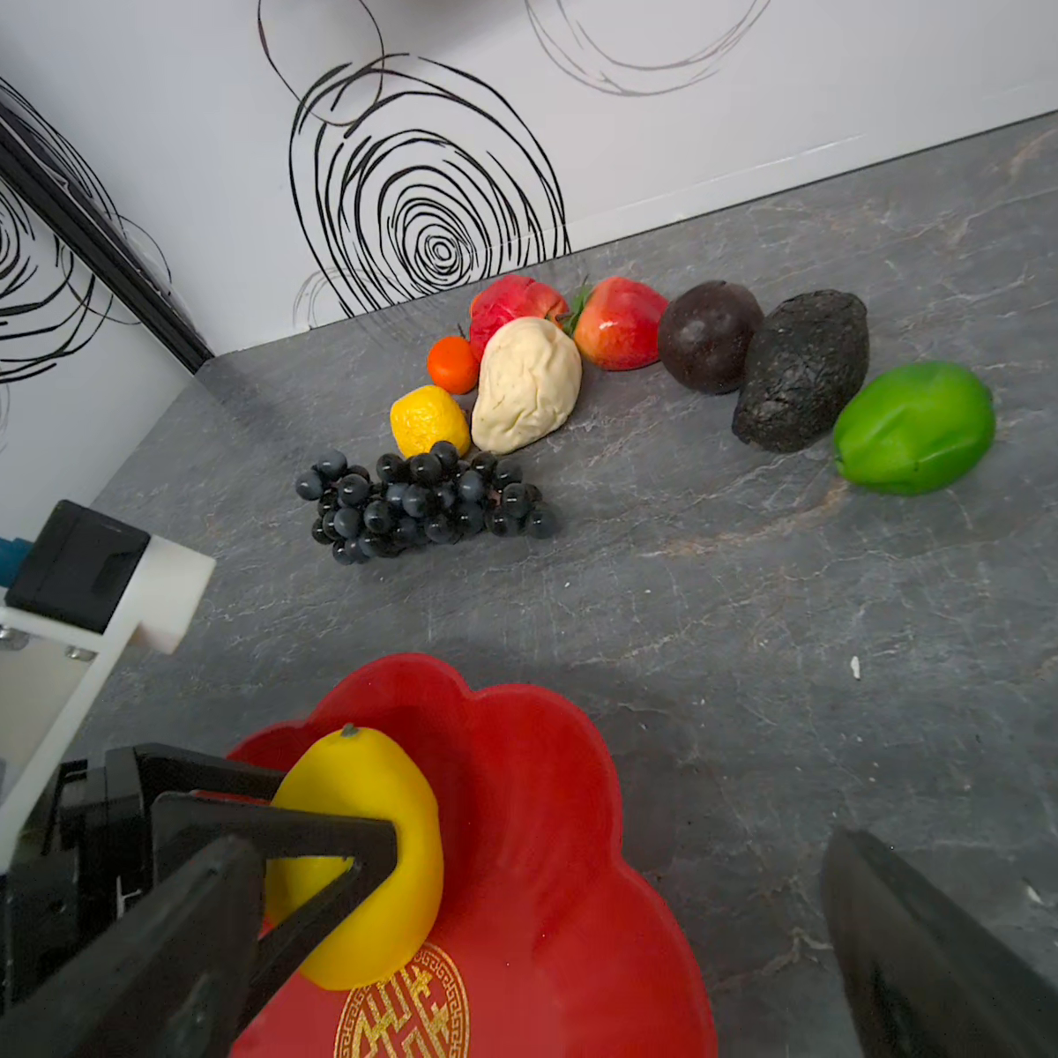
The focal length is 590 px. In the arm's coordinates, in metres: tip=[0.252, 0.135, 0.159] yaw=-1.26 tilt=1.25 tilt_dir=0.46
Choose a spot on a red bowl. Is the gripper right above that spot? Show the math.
Red bowl: at (555, 964)
Going straight down, the gripper lands at: (696, 973)
Error right in the picture: about -0.062 m
Error up in the picture: about 0.013 m
Picture right, in the arm's axes = (cos(yaw), sin(yaw)) = (cos(-1.26), sin(-1.26)) = (0.306, -0.952)
Picture up, in the arm's axes = (-sin(yaw), cos(yaw)) = (0.952, 0.306)
Move = error right * picture right + error up * picture up = -0.062 * (0.306, -0.952) + 0.013 * (0.952, 0.306) = (-0.007, 0.063) m
New position = tip + move = (0.252, 0.135) + (-0.007, 0.063) = (0.245, 0.198) m
Length of the move = sqrt((-0.007)^2 + 0.063^2) = 0.063 m
Lined up (within 0.02 m)? 0.063 >= 0.02, so no
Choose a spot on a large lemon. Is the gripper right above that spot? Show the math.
Large lemon: at (356, 773)
Going straight down, the gripper lands at: (696, 973)
Error right in the picture: about -0.115 m
Error up in the picture: about 0.062 m
Picture right, in the arm's axes = (cos(yaw), sin(yaw)) = (cos(-1.26), sin(-1.26)) = (0.306, -0.952)
Picture up, in the arm's axes = (-sin(yaw), cos(yaw)) = (0.952, 0.306)
Move = error right * picture right + error up * picture up = -0.115 * (0.306, -0.952) + 0.062 * (0.952, 0.306) = (0.024, 0.128) m
New position = tip + move = (0.252, 0.135) + (0.024, 0.128) = (0.276, 0.263) m
Length of the move = sqrt(0.024^2 + 0.128^2) = 0.130 m
Lined up (within 0.02 m)? 0.130 >= 0.02, so no
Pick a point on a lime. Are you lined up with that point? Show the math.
Lime: at (914, 431)
Going straight down, the gripper lands at: (696, 973)
Error right in the picture: about 0.120 m
Error up in the picture: about 0.170 m
Picture right, in the arm's axes = (cos(yaw), sin(yaw)) = (cos(-1.26), sin(-1.26)) = (0.306, -0.952)
Picture up, in the arm's axes = (-sin(yaw), cos(yaw)) = (0.952, 0.306)
Move = error right * picture right + error up * picture up = 0.120 * (0.306, -0.952) + 0.170 * (0.952, 0.306) = (0.199, -0.062) m
New position = tip + move = (0.252, 0.135) + (0.199, -0.062) = (0.451, 0.073) m
Length of the move = sqrt(0.199^2 + (-0.062)^2) = 0.208 m
Lined up (within 0.02 m)? 0.208 >= 0.02, so no
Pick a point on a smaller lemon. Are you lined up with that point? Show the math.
Smaller lemon: at (427, 416)
Going straight down, the gripper lands at: (696, 973)
Error right in the picture: about -0.133 m
Error up in the picture: about 0.300 m
Picture right, in the arm's axes = (cos(yaw), sin(yaw)) = (cos(-1.26), sin(-1.26)) = (0.306, -0.952)
Picture up, in the arm's axes = (-sin(yaw), cos(yaw)) = (0.952, 0.306)
Move = error right * picture right + error up * picture up = -0.133 * (0.306, -0.952) + 0.300 * (0.952, 0.306) = (0.245, 0.218) m
New position = tip + move = (0.252, 0.135) + (0.245, 0.218) = (0.497, 0.353) m
Length of the move = sqrt(0.245^2 + 0.218^2) = 0.328 m
Lined up (within 0.02 m)? 0.328 >= 0.02, so no
